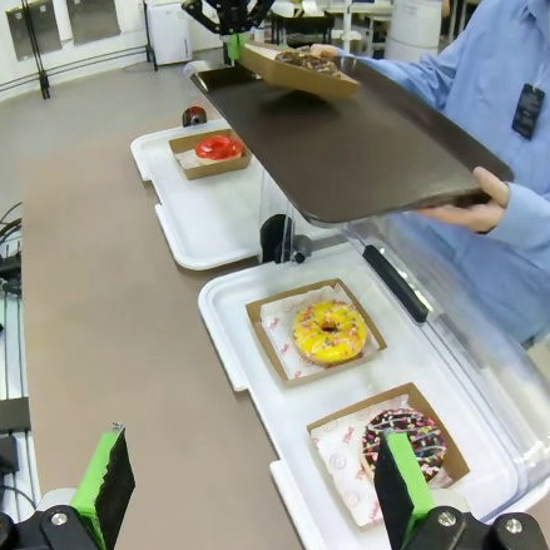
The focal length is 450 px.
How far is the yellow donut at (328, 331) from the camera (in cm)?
56.7
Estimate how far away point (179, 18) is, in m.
3.521
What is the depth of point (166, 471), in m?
0.482
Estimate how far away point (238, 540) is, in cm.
42.6
